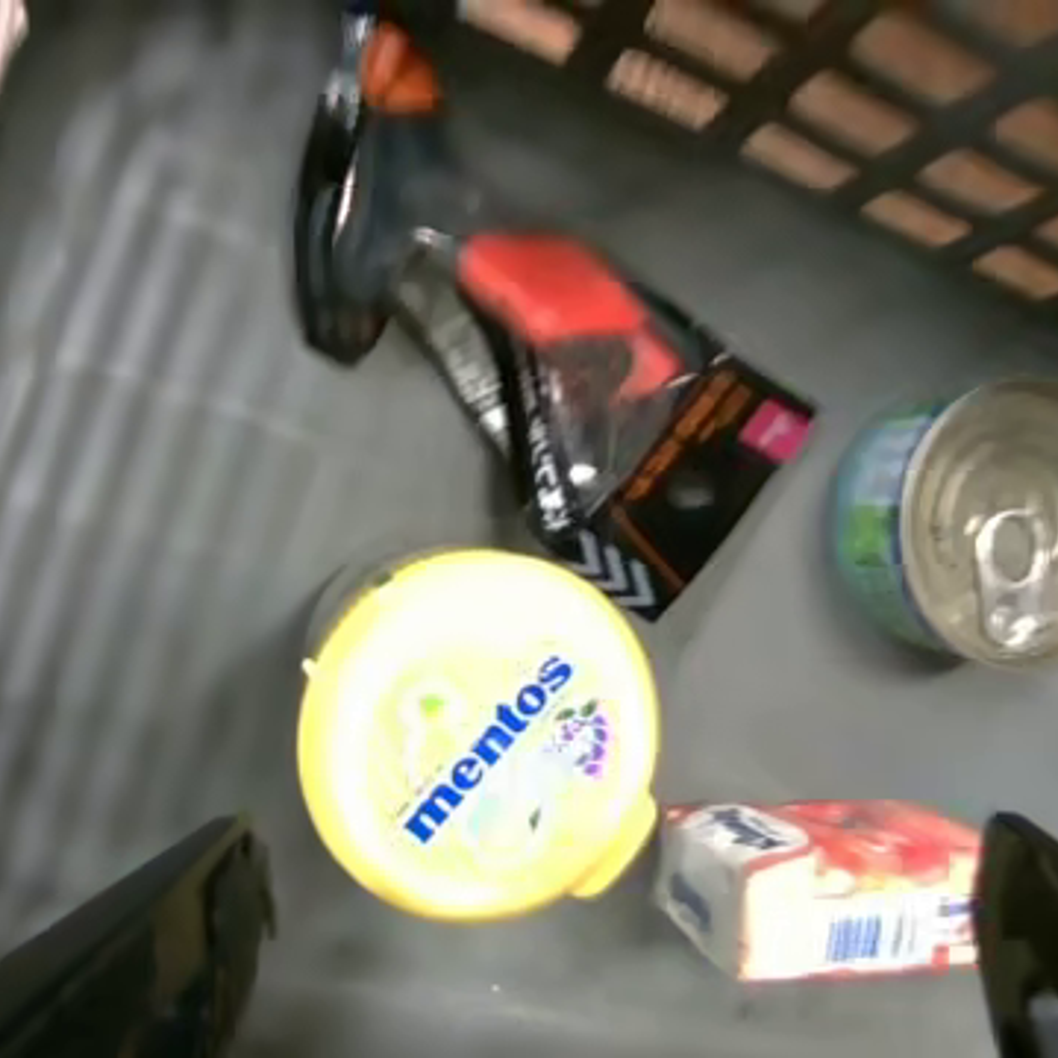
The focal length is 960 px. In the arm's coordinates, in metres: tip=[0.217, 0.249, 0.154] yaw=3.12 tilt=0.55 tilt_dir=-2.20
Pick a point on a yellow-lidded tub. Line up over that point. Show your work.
Yellow-lidded tub: pixel (480, 709)
Spot straight below the gripper: (526, 775)
Error right in the picture ≈ -0.006 m
Error up in the picture ≈ 0.009 m
Picture right, in the arm's axes = (cos(yaw), sin(yaw)) = (cos(3.12), sin(3.12)) = (-1.000, 0.022)
Picture up, in the arm's axes = (-sin(yaw), cos(yaw)) = (-0.022, -1.000)
Move = error right × picture right + error up × picture up = -0.006 × (-1.000, 0.022) + 0.009 × (-0.022, -1.000) = (0.006, -0.009) m
Target = tip + move = (0.217, 0.249) + (0.006, -0.009) = (0.223, 0.240) m
Length of the move = √(0.006² + (-0.009)²) = 0.011 m
Lined up before moving (within 0.02 m)? 0.011 < 0.02, so yes
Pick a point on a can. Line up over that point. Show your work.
Can: pixel (983, 533)
Spot straight below the gripper: (526, 775)
Error right in the picture ≈ 0.136 m
Error up in the picture ≈ 0.032 m
Picture right, in the arm's axes = (cos(yaw), sin(yaw)) = (cos(3.12), sin(3.12)) = (-1.000, 0.022)
Picture up, in the arm's axes = (-sin(yaw), cos(yaw)) = (-0.022, -1.000)
Move = error right × picture right + error up × picture up = 0.136 × (-1.000, 0.022) + 0.032 × (-0.022, -1.000) = (-0.137, -0.029) m
Target = tip + move = (0.217, 0.249) + (-0.137, -0.029) = (0.080, 0.220) m
Length of the move = √((-0.137)² + (-0.029)²) = 0.140 m
Lined up before moving (within 0.02 m)? 0.140 ≥ 0.02, so no
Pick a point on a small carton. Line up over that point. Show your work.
Small carton: pixel (812, 886)
Spot straight below the gripper: (526, 775)
Error right in the picture ≈ 0.076 m
Error up in the picture ≈ -0.044 m
Picture right, in the arm's axes = (cos(yaw), sin(yaw)) = (cos(3.12), sin(3.12)) = (-1.000, 0.022)
Picture up, in the arm's axes = (-sin(yaw), cos(yaw)) = (-0.022, -1.000)
Move = error right × picture right + error up × picture up = 0.076 × (-1.000, 0.022) + (-0.044) × (-0.022, -1.000) = (-0.075, 0.046) m
Target = tip + move = (0.217, 0.249) + (-0.075, 0.046) = (0.142, 0.295) m
Length of the move = √((-0.075)² + 0.046²) = 0.088 m
Lined up before moving (within 0.02 m)? 0.088 ≥ 0.02, so no
